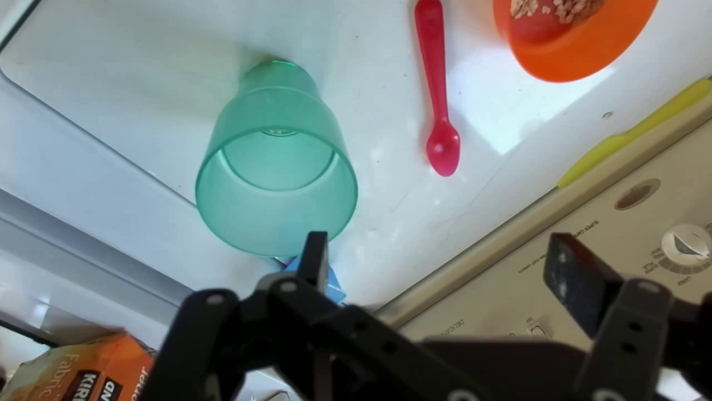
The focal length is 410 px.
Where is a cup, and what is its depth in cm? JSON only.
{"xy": [278, 161], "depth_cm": 29.6}
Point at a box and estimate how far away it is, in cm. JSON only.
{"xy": [112, 358], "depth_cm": 42.6}
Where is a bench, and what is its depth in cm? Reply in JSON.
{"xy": [379, 34], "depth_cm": 31.7}
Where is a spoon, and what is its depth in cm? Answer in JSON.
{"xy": [435, 73], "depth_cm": 33.3}
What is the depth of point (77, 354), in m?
0.430
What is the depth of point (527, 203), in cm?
45.7
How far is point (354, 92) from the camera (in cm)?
34.0
